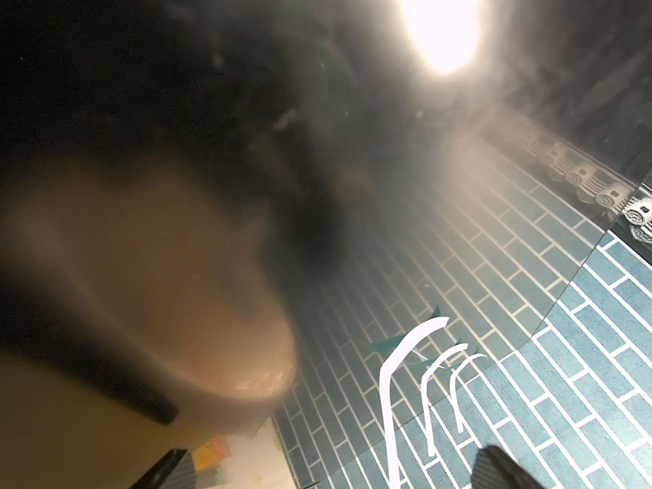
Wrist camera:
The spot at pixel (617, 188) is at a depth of 127 mm.
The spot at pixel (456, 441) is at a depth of 627 mm.
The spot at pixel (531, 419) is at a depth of 590 mm.
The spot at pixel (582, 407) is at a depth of 566 mm.
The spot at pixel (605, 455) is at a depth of 533 mm.
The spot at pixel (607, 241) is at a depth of 628 mm.
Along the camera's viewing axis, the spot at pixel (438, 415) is 653 mm out.
